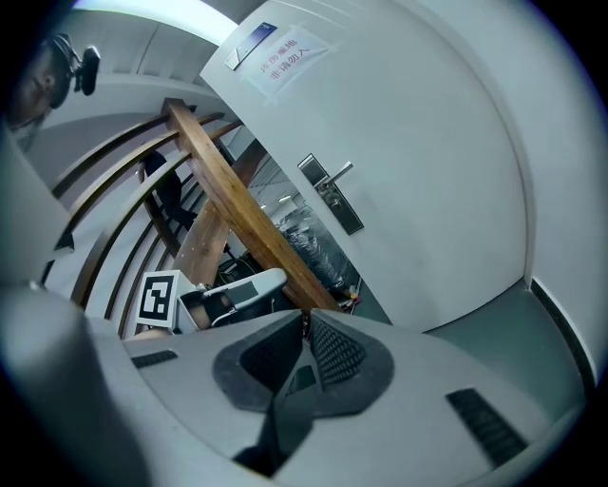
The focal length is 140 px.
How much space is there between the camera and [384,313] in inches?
40.30

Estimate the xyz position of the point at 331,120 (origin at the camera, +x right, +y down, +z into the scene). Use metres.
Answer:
(0.087, -0.413, 0.399)

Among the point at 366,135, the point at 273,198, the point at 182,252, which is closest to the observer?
the point at 366,135

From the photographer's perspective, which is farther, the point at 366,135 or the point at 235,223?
the point at 235,223

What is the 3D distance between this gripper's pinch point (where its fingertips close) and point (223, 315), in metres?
0.09

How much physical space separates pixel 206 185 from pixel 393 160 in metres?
0.90

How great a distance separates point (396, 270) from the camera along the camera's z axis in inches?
21.69

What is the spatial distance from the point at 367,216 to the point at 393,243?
0.16 metres

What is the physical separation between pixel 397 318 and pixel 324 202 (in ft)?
2.39

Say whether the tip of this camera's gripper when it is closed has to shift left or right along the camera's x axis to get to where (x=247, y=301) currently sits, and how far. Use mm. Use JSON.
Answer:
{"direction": "left", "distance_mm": 59}

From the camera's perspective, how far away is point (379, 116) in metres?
0.35

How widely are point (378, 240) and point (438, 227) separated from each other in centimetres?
24.1

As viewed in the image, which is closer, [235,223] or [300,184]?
[300,184]

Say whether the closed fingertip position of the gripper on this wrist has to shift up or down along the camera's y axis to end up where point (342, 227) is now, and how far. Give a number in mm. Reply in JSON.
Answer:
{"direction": "up", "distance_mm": 108}

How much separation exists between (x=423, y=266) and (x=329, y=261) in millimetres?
873

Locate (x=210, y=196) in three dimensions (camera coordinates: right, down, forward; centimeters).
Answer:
(-53.8, -25.7, 70.7)

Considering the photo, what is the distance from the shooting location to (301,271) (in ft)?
2.65

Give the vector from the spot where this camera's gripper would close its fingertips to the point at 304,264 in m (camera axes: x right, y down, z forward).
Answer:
(0.001, 0.087, 0.749)

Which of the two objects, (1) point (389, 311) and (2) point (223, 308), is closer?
(2) point (223, 308)

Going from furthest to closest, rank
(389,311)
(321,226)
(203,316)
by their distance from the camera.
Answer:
1. (321,226)
2. (389,311)
3. (203,316)

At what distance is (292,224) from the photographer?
4.029 ft

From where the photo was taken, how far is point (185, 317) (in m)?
0.11

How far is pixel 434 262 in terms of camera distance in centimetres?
47.8

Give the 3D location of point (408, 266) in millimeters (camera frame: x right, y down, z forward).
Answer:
(437, 106, 526)

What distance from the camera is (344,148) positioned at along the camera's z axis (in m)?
0.43

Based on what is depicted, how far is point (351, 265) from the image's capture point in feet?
5.18
